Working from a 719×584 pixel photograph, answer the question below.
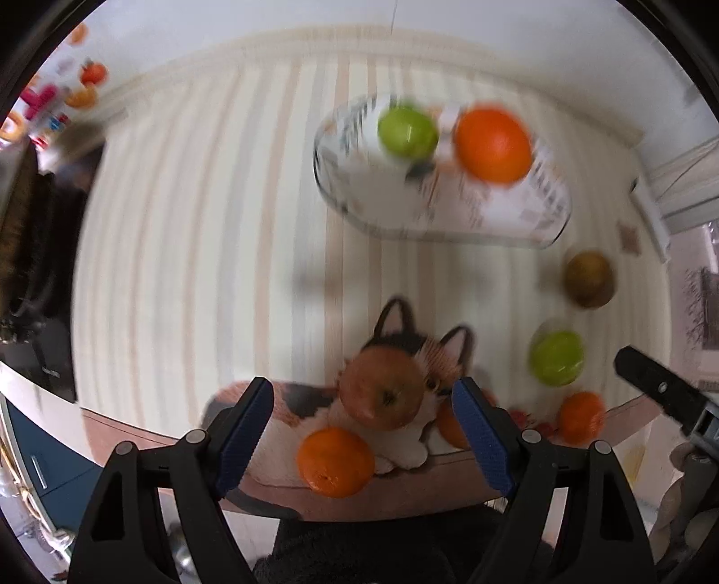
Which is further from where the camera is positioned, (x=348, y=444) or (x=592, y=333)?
(x=592, y=333)

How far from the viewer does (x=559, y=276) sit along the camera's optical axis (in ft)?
0.81

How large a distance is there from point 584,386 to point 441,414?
20.8 centimetres

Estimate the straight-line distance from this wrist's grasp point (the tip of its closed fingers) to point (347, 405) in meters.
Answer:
0.07

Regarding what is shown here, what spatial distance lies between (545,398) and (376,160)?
0.997 feet

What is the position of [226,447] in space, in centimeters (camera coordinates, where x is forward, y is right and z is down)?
(6.8, -4.1, 4.3)

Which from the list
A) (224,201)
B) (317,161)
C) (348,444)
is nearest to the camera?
(348,444)

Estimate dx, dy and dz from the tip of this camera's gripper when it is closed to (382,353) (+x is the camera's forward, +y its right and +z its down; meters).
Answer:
(0.067, 0.016, 0.000)

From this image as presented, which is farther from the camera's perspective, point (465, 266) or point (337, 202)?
point (465, 266)

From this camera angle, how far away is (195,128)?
0.24 metres

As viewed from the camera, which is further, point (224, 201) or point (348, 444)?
point (224, 201)

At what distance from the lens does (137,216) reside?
0.23 metres

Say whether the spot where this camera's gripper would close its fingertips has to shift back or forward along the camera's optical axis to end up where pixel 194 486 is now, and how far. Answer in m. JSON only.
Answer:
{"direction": "back", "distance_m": 0.082}

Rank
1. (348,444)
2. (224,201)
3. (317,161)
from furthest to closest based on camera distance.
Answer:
(224,201) > (317,161) > (348,444)

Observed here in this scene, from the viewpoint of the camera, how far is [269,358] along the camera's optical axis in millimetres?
230

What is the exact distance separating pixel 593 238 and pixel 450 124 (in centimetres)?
23.2

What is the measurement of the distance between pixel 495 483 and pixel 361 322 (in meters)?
0.18

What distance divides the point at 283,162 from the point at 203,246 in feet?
0.38

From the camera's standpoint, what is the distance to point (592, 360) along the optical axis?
0.24 m

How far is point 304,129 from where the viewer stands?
0.808 feet

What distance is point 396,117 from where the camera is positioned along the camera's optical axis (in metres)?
0.19

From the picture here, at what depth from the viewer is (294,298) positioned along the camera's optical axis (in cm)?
23.5

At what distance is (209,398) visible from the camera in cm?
22.5

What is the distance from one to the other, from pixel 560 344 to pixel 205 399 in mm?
340

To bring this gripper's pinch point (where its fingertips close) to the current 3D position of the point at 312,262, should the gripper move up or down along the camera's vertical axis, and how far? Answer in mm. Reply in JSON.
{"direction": "up", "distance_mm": 73}

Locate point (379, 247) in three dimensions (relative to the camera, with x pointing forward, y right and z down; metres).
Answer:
(0.241, 0.017, -0.051)

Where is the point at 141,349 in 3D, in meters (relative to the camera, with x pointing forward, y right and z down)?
(0.224, -0.235, 0.048)
